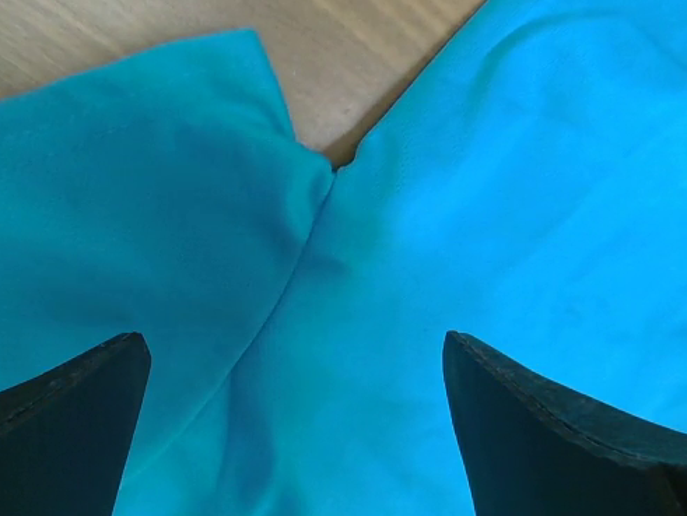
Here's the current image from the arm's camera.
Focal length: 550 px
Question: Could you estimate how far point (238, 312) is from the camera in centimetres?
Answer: 15.3 cm.

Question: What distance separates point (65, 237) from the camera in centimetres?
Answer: 14.3 cm.

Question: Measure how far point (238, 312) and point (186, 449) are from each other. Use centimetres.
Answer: 4.7 cm.

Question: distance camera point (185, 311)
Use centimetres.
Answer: 15.0 cm.

